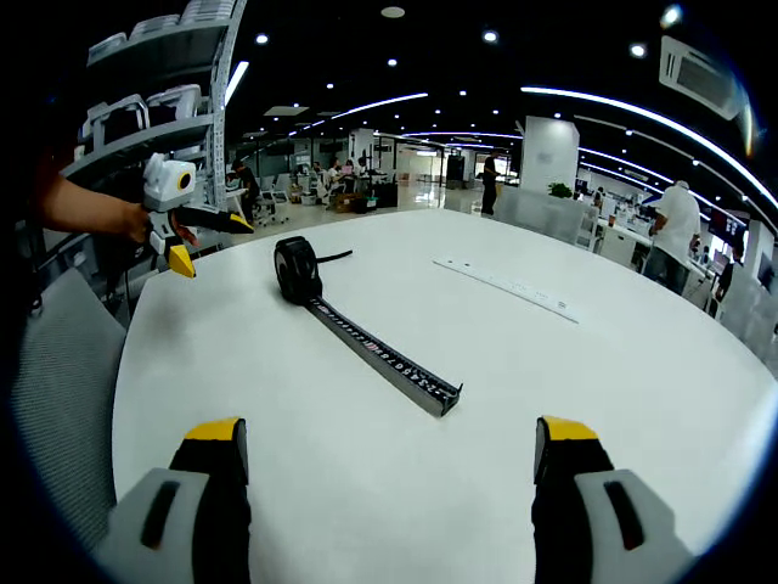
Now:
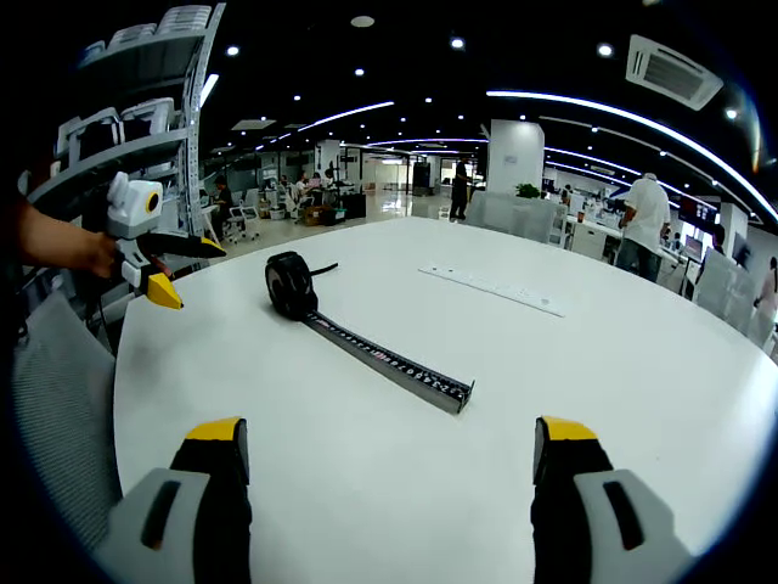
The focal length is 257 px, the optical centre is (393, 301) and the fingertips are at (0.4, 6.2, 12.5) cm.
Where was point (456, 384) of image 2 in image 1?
[444, 385]
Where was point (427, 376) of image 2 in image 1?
[415, 373]
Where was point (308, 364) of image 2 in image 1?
[302, 349]
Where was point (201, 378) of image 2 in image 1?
[205, 357]
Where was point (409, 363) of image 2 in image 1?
[399, 357]
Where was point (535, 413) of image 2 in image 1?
[535, 414]
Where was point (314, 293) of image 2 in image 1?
[319, 279]
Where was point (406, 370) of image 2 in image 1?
[395, 364]
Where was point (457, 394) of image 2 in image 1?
[442, 396]
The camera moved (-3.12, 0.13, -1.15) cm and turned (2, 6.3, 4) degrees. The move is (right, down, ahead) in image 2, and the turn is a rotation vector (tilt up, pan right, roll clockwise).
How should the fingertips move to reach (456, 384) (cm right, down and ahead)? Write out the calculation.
Match in image 1: (444, 385)
Lens distortion: small
With the camera's turn undone = (444, 385) rotated by (-2, -6.3, -4) degrees = (422, 391)
Parallax in x = 422 − 456 = -34 px
Pixels from centre = 422 − 393 = 29 px
Depth = (focal length × move right − pixels from centre × move ahead) / parallax = (257 × (-3.12) − 29 × (-1.15)) / (-34) = (-801.84 − (-33.35)) / (-34) = -768.49 / (-34) = 22.6 cm
Right of the camera ≈ 5.8 cm
Down from the camera ≈ 7.8 cm
Offset = (right, down, depth) − fingertips = (5.8, 7.8, 22.6) − (0.4, 6.2, 12.5) = (5.4, 1.6, 10.1) cm
Between the fingers? no
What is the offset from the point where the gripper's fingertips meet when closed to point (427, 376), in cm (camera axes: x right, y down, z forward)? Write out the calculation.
Match in image 1: (415, 373)
Lens distortion: small
With the camera's turn undone = (415, 373) rotated by (-2, -6.3, -4) degrees = (392, 382)
Parallax in x = 392 − 427 = -35 px
Pixels from centre = 392 − 393 = -1 px
Depth = (focal length × move right − pixels from centre × move ahead) / parallax = (257 × (-3.12) − (-1) × (-1.15)) / (-35) = (-801.84 − 1.15) / (-35) = -802.99 / (-35) = 22.9 cm
Right of the camera ≈ 3.1 cm
Down from the camera ≈ 6.9 cm
Offset = (right, down, depth) − fingertips = (3.1, 6.9, 22.9) − (0.4, 6.2, 12.5) = (2.7, 0.7, 10.4) cm
Between the fingers? no
